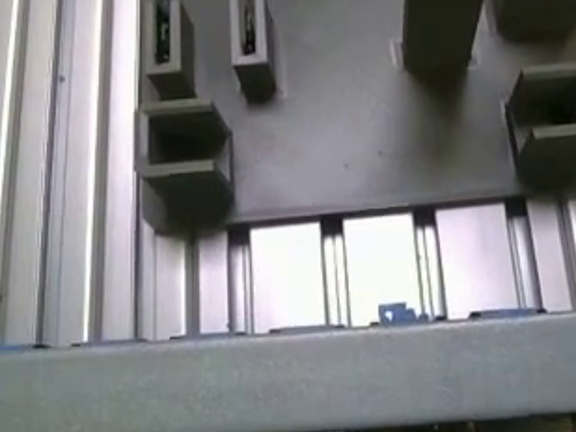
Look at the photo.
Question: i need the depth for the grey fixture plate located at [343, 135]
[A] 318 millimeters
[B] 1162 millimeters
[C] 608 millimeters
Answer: [A] 318 millimeters

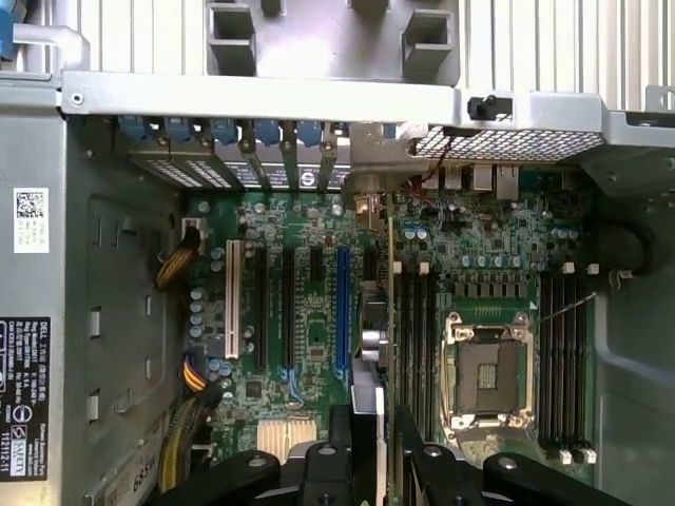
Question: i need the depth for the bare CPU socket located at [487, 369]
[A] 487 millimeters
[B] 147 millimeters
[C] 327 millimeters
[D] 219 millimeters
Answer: [C] 327 millimeters

